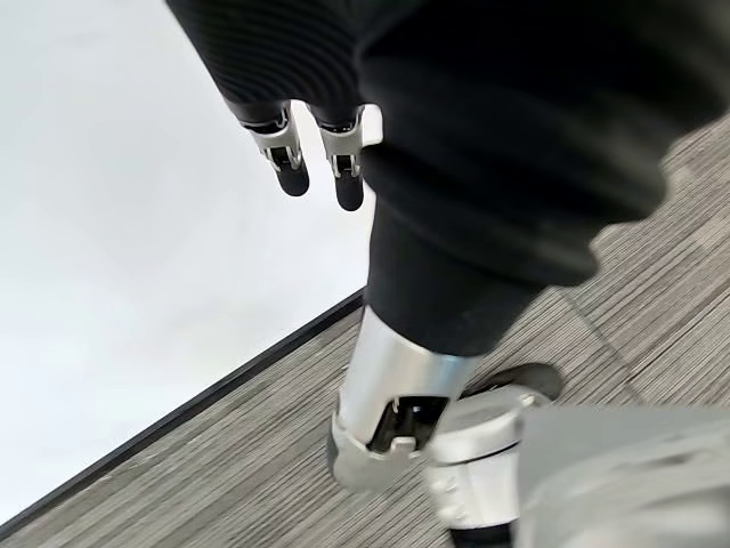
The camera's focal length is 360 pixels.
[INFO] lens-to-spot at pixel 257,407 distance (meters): 0.59
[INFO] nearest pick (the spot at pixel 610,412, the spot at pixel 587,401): spot at pixel 610,412
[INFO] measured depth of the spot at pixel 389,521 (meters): 0.53
